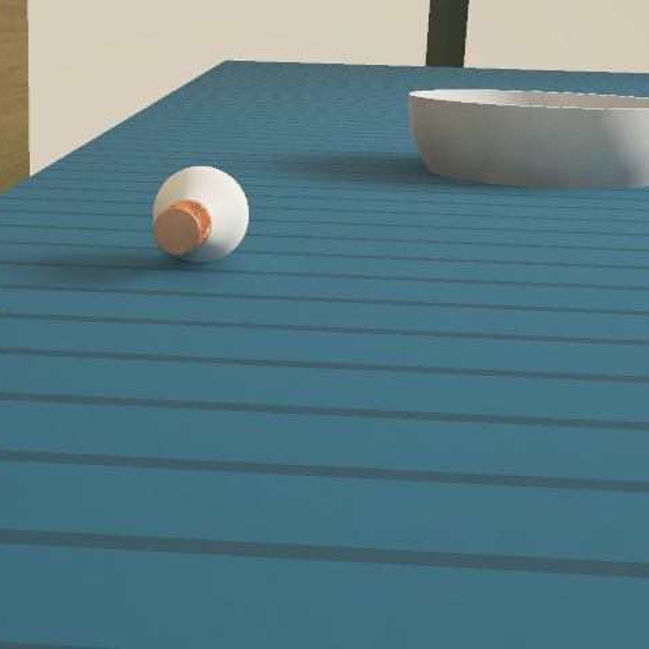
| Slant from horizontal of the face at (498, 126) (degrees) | 83° |
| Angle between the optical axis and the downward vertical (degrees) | 76° |
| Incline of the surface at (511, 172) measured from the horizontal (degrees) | 58° |
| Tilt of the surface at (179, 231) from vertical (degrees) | 0° |
